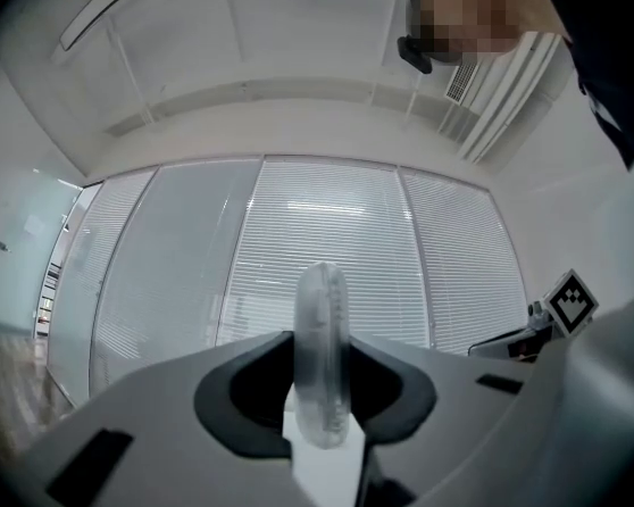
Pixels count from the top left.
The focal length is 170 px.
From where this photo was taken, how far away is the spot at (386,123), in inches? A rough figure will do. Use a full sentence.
From the lens, the spot at (386,123) is about 57 in away.

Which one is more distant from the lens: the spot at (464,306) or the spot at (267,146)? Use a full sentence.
Seen from the camera, of the spot at (464,306) and the spot at (267,146) the further one is the spot at (267,146).

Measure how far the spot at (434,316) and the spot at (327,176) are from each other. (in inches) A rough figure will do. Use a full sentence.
The actual distance between the spot at (434,316) and the spot at (327,176) is close to 41 in.

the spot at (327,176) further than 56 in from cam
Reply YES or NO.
NO

